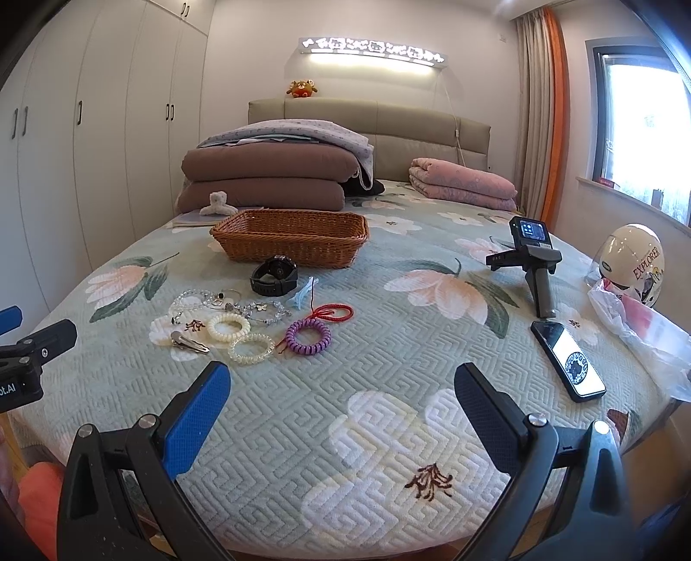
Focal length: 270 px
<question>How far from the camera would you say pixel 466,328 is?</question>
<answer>13in</answer>
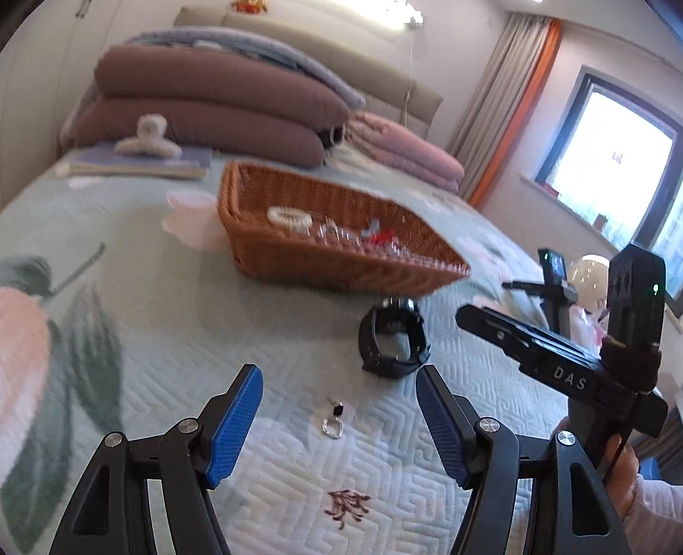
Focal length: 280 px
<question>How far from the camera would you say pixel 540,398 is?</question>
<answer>11in</answer>
